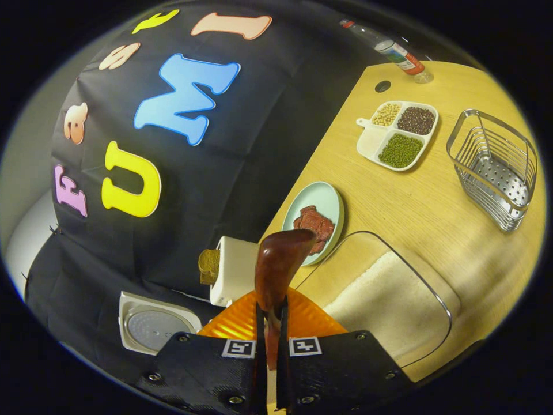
further back: pixel (269,146) or the cooker lid at (153,328) = Pixel (269,146)
larger camera distance the wooden table at (418,202) or the white toaster at (237,271) = The white toaster
the pale green plate at (329,202) observed depth = 39.3 cm
farther from camera (the dark wooden spoon at (279,262) vs pixel (211,140)) = Pixel (211,140)
